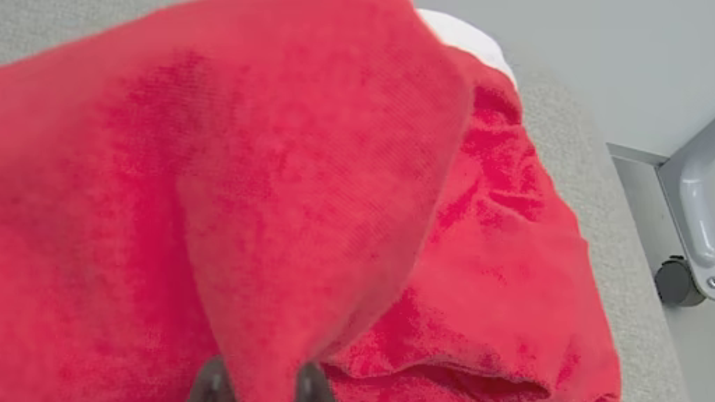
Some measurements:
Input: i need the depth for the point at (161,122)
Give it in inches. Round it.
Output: The depth is 4 in.
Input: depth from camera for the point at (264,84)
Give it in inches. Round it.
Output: Looks like 4 in.
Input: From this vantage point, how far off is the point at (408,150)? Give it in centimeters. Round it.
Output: About 10 cm from the camera.
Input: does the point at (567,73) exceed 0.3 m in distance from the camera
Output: yes
